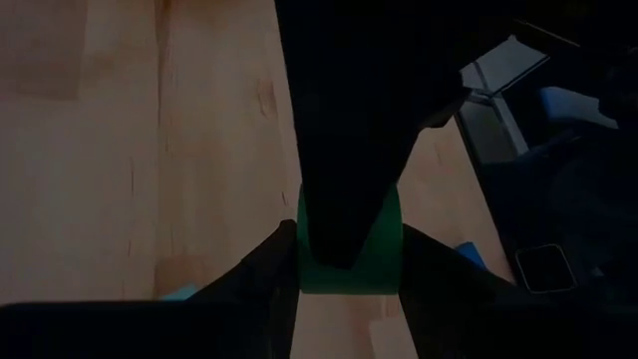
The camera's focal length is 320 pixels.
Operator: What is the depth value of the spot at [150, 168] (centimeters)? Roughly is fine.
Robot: Approx. 21 cm.
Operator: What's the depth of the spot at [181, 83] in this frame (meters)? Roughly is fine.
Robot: Approx. 0.25 m.
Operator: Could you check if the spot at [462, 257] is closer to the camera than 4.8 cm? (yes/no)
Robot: No.
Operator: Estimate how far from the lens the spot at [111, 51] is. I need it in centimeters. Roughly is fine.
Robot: Approx. 23 cm.
